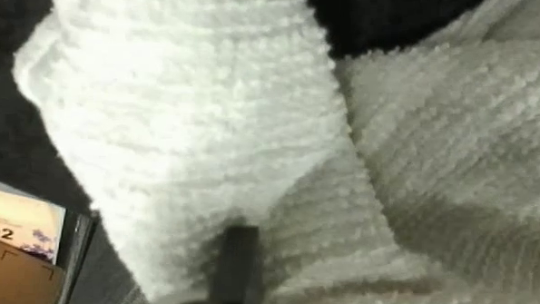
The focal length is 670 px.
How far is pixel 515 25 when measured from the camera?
161 mm

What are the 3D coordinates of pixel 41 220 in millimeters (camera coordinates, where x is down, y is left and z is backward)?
(69, 228, -685)

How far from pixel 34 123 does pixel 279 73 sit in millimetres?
92

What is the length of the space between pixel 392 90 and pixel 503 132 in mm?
30

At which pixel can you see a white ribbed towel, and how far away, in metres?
(183, 73), 0.144 metres

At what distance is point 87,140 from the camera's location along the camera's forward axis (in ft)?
0.488

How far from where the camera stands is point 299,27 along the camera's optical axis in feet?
0.497

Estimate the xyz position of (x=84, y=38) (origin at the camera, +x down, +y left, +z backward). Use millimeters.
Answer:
(-24, 39, -145)

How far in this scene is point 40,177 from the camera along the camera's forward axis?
0.718ft

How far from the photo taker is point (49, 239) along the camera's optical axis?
69.7cm

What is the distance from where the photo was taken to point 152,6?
0.463 ft

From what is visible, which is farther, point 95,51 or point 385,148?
point 385,148

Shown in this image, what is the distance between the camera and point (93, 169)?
0.493ft

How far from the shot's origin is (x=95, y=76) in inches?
5.74

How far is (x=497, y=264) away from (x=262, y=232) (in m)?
0.059

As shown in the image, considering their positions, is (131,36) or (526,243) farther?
(526,243)
